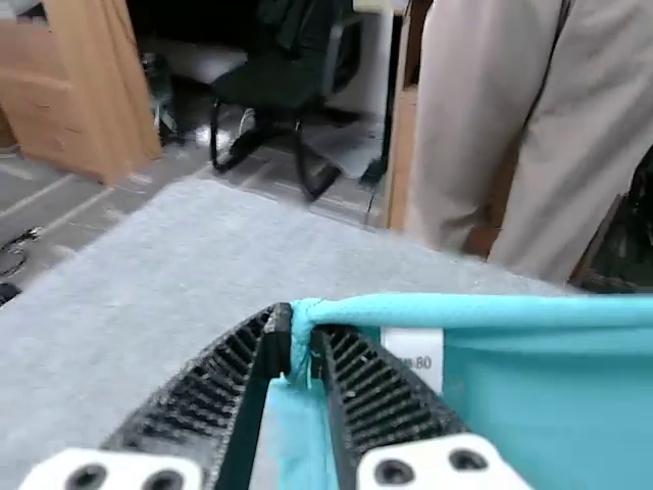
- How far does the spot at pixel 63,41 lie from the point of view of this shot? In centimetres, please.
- 157.1 cm.
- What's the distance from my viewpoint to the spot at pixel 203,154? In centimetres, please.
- 208.7 cm.
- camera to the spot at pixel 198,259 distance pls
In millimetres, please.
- 490 mm.
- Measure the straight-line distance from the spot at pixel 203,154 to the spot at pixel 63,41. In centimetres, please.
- 68.6 cm.
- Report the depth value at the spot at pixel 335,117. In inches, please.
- 89.2 in.
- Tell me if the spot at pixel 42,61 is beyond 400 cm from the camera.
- Nope.
